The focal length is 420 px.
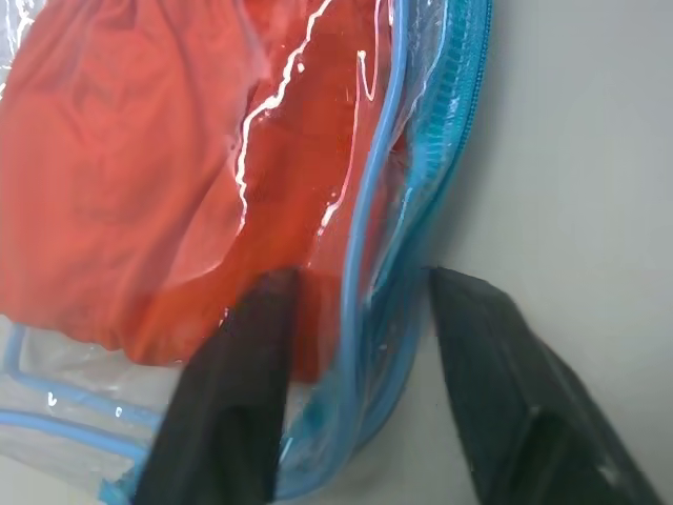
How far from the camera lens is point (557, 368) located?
0.065 m

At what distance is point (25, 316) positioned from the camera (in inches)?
5.63

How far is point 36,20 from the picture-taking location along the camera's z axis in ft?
0.520

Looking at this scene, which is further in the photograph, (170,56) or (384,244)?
(170,56)

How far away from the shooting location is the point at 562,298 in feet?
0.310

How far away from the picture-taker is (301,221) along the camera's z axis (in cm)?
10.5

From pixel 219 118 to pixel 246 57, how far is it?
0.019m

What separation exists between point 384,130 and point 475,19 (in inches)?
1.43

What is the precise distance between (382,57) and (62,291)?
0.122 metres

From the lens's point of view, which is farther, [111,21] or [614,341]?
[111,21]

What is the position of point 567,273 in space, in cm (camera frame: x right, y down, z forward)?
(5.3, 0.4, 9.5)

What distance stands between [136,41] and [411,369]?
13.8 cm

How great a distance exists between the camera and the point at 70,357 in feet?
0.494

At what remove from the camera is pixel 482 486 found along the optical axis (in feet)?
0.237

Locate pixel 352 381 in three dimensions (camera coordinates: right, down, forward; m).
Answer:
(0.003, 0.027, 0.089)

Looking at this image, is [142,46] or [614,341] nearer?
[614,341]

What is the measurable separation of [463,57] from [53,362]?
0.172 meters

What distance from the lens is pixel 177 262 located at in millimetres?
120

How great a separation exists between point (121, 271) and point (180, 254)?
0.022 m

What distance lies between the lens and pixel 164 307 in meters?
0.118

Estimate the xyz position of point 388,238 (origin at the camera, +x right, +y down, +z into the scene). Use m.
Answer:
(0.011, -0.004, 0.092)
